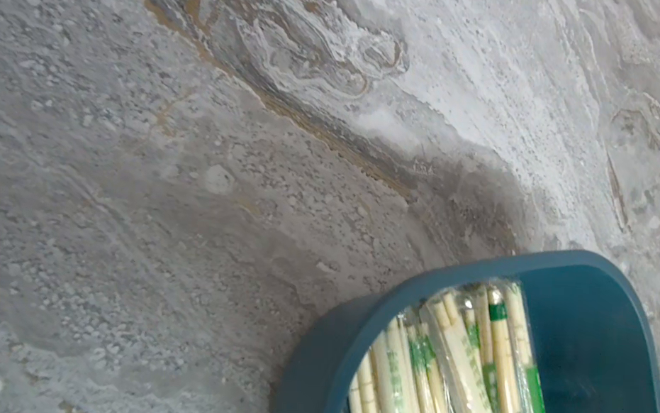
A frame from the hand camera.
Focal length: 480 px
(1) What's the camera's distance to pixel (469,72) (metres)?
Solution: About 0.244 m.
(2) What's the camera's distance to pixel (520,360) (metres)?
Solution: About 0.195 m.
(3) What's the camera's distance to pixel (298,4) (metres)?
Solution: About 0.205 m.
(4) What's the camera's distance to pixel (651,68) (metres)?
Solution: About 0.328 m.
